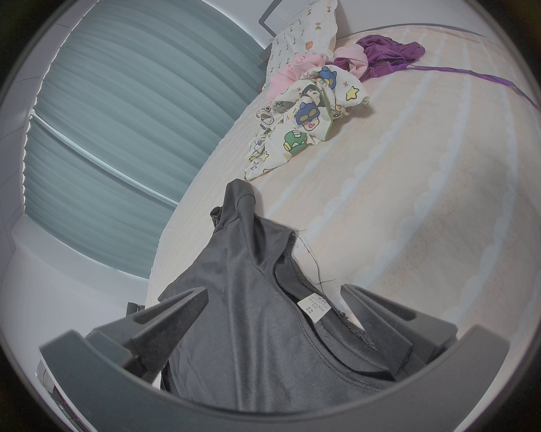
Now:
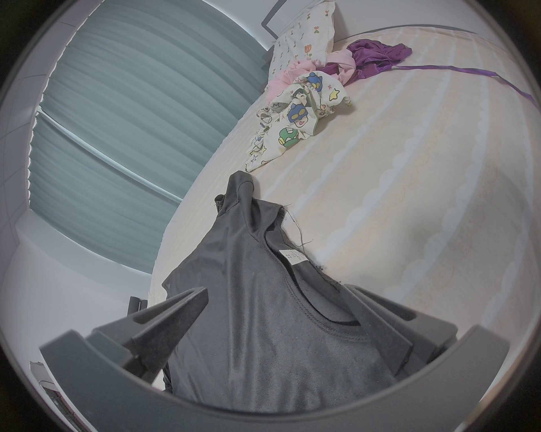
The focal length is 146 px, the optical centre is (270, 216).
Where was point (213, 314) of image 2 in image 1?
[214, 345]
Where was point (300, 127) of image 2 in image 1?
[309, 131]
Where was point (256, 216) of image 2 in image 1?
[260, 240]
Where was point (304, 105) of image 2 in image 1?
[317, 104]
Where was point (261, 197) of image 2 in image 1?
[265, 215]
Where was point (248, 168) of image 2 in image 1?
[247, 176]
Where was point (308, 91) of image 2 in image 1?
[321, 88]
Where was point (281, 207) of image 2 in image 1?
[292, 233]
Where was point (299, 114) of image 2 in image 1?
[309, 115]
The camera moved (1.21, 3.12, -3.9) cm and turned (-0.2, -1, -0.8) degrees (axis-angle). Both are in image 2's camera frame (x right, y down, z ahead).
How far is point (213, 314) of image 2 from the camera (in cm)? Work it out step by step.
In image 1: (214, 345)
Lens distortion: too large to triangulate
Depth by eye: about 22.1 cm
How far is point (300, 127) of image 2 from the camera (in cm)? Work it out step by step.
In image 1: (309, 131)
Lens distortion: too large to triangulate
Depth by eye: about 24.6 cm
